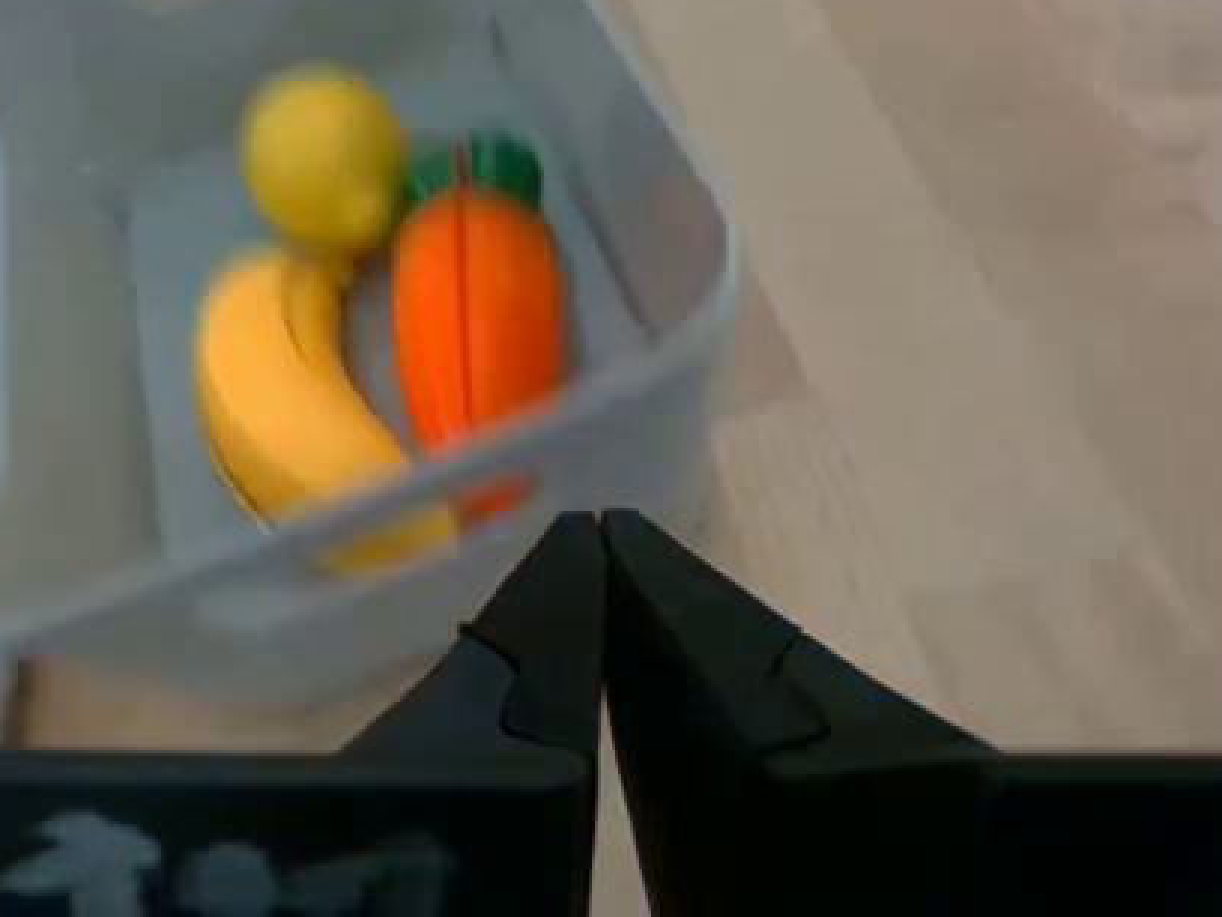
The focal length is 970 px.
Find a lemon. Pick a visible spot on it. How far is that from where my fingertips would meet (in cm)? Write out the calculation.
Where the fingertips would meet: at (593, 545), depth ≈ 10.9 cm
Lemon: at (327, 150), depth ≈ 21.8 cm
Forward = object depth − fingertip depth = 21.8 − 10.9 = 10.9 cm
Right of the fingertips ≈ -5.0 cm
Down from the fingertips ≈ -7.1 cm
Total distance = √(forward² + right² + down²) = √(10.9² + (-5.0)² + (-7.1)²) = 13.9 cm
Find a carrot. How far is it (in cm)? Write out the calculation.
Position in the image: (479, 264)
Edge pixels: (392, 300), (561, 283)
Span in the image = √((561 − 392)² + (300 − 283)²) = 170 px
Actual span ≈ 3.5 cm
Distance from the camera = focal length × actual span ÷ span in the image = 970 × 3.5 ÷ 170 = 20.0 cm
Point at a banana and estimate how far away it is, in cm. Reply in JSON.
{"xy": [306, 449], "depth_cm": 18.3}
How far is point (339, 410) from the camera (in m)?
0.190
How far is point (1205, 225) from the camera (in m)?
0.201
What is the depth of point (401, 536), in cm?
15.5
